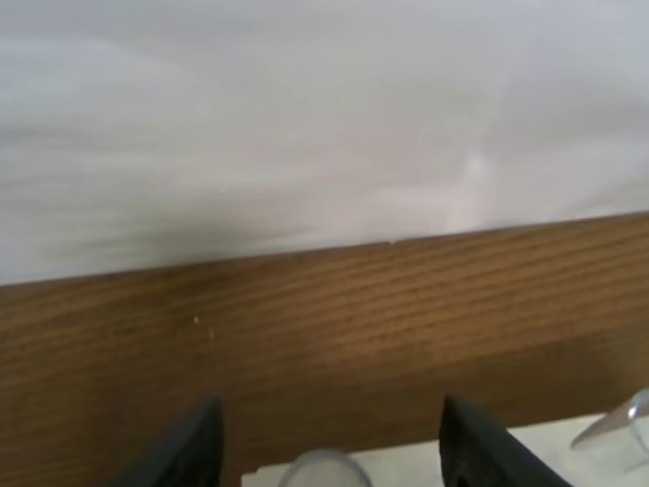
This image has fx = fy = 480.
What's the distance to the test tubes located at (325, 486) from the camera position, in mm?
197 mm
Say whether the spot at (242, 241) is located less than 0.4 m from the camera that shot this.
yes
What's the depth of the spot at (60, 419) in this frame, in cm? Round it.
22 cm
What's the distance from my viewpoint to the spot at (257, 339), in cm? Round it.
24 cm
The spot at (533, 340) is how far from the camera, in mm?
249 mm
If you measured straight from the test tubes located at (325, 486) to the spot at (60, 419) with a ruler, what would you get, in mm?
122 mm
